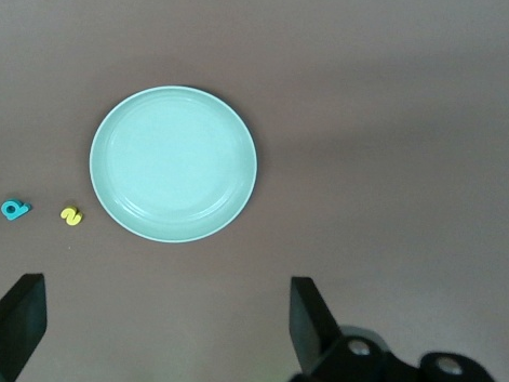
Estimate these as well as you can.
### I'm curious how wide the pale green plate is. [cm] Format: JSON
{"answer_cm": 20.0}

